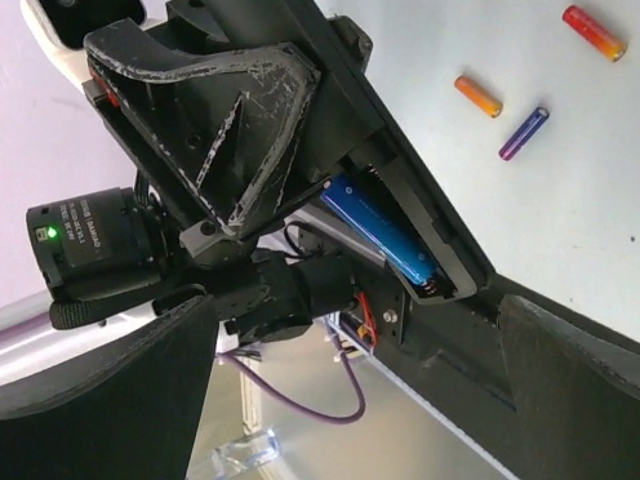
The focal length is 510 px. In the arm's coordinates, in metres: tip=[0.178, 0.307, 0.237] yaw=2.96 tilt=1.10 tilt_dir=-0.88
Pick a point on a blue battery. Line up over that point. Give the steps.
Blue battery: at (343, 198)
Where the gripper would land: (424, 285)
Error right in the image ≈ -0.013 m
Error up in the image ≈ 0.028 m
Image right, in the arm's axes = (cos(yaw), sin(yaw)) = (cos(2.96), sin(2.96)) = (-0.984, 0.181)
Image up, in the arm's axes = (-sin(yaw), cos(yaw)) = (-0.181, -0.984)
Move = error right × image right + error up × image up = -0.013 × (-0.984, 0.181) + 0.028 × (-0.181, -0.984) = (0.008, -0.030) m
New position = tip + move = (0.178, 0.307) + (0.008, -0.030) = (0.186, 0.277) m
Distance to move = √(0.008² + (-0.030)²) = 0.031 m
Already lined up (within 0.02 m)? 0.031 ≥ 0.02, so no
